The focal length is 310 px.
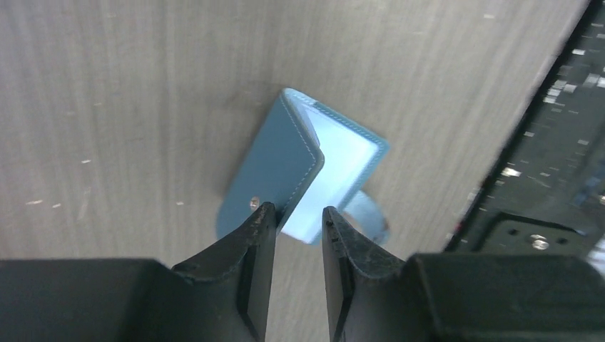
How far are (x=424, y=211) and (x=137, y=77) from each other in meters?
0.221

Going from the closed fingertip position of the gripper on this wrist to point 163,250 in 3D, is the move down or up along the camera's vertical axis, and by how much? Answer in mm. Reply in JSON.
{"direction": "down", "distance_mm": 49}

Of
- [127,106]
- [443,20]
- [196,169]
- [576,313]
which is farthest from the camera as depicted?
[196,169]

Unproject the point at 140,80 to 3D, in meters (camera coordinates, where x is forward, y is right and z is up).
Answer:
(0.193, -0.102, 0.059)

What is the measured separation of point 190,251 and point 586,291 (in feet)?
0.885

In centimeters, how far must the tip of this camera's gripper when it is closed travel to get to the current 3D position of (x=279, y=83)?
8.6

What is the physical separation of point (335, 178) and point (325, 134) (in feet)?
0.111

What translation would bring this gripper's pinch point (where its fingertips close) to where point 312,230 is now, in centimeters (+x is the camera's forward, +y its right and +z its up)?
(9.2, 1.1, -2.7)

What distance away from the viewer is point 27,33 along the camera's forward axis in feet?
0.597

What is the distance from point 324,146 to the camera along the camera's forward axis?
0.671 ft

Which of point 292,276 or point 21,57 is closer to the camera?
point 21,57

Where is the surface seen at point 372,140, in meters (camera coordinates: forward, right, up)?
(0.206, 0.047, 0.022)

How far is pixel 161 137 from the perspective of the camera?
213 mm

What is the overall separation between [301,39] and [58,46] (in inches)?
5.81

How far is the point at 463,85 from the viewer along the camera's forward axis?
188 millimetres

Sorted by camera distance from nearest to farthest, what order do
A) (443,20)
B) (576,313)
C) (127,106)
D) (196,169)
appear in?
(576,313)
(443,20)
(127,106)
(196,169)

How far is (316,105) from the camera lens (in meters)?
0.196

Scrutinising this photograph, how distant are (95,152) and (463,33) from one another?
0.831 feet

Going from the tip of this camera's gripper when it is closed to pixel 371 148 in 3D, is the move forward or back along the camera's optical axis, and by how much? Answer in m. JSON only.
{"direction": "forward", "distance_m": 0.059}

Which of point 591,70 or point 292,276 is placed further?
point 292,276

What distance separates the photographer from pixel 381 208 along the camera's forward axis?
23.6 centimetres

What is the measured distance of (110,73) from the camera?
192mm

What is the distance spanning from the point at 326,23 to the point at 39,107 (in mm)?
197

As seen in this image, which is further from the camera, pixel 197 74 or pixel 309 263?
pixel 309 263

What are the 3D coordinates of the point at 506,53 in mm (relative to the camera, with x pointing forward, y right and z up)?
(178, 119, 70)

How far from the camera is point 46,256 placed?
0.274 metres

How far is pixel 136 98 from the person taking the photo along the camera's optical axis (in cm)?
19.9
